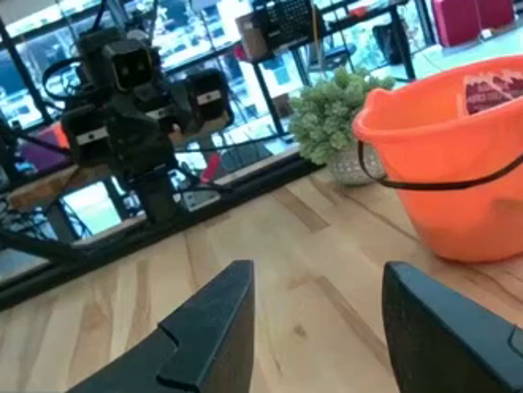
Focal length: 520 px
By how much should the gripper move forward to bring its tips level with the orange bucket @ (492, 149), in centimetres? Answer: 23.6cm
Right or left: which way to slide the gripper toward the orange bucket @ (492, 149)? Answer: Right
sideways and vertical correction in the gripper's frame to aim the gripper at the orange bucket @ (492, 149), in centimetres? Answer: Right 12.8cm; down 3.2cm
